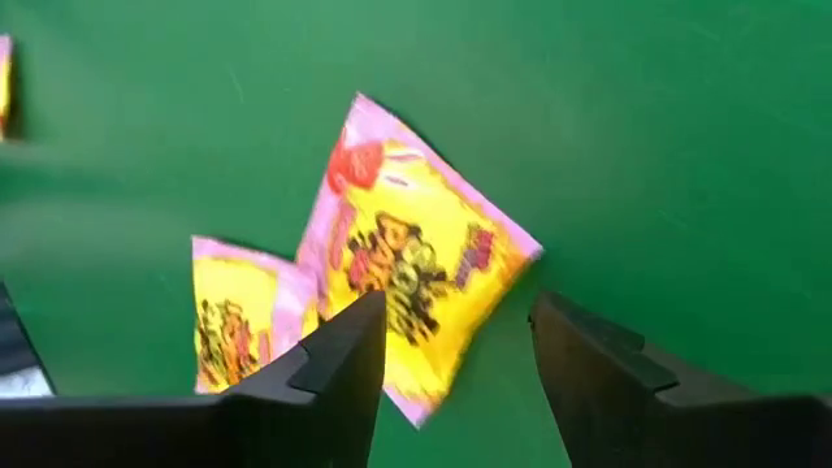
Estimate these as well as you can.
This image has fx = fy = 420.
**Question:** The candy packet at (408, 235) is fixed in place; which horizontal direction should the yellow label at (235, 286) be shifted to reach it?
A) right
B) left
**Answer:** A

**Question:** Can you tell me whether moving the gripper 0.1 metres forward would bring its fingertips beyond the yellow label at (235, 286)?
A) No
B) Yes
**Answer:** B

